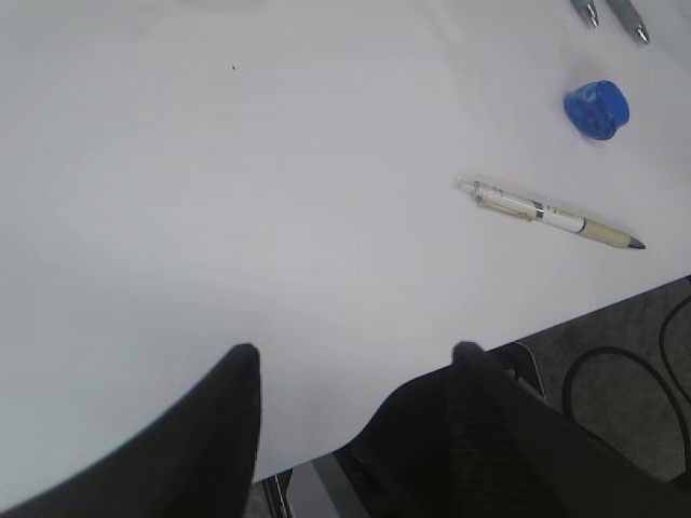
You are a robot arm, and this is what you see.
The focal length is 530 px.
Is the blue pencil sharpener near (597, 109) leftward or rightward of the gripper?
right
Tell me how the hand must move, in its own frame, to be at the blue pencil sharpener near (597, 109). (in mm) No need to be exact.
168 millimeters right, 25 millimeters up and 276 millimeters forward
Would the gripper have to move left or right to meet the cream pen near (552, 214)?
right
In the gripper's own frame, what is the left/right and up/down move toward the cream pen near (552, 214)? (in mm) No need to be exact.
140 millimeters right and 43 millimeters down
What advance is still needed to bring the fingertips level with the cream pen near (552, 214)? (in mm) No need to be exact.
approx. 255 millimeters
